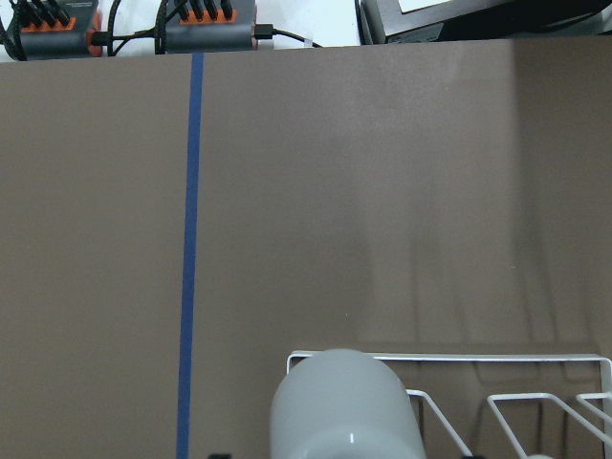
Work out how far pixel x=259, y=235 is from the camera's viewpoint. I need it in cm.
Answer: ~34.8 cm
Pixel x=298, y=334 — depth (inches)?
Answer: ~13.3 in
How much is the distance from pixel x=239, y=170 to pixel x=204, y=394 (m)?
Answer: ~0.177 m
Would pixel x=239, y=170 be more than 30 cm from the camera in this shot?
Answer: Yep
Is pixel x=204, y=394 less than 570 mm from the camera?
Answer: Yep
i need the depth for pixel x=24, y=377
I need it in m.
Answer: ~0.357 m
